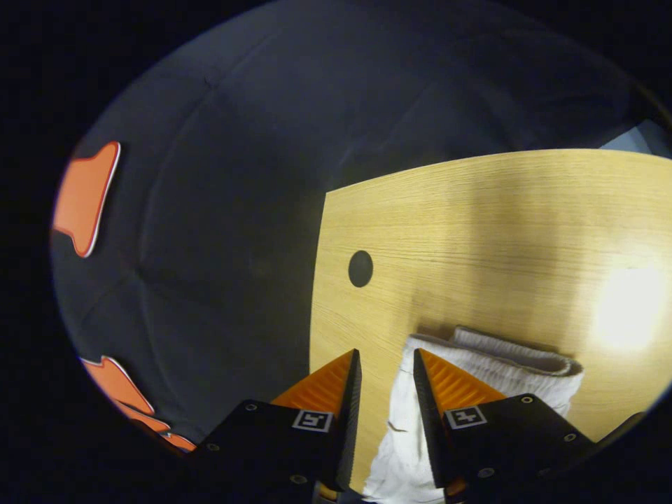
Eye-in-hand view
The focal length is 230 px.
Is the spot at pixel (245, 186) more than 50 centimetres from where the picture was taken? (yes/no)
No.
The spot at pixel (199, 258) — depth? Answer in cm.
29.0 centimetres.
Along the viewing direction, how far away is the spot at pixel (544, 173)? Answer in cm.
11.5 centimetres.
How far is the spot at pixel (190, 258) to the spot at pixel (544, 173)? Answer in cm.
42.8 centimetres.
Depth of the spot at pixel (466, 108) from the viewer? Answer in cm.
30.2 centimetres.
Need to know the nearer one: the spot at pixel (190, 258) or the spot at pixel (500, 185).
The spot at pixel (500, 185).
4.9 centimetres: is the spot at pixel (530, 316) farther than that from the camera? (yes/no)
Yes.
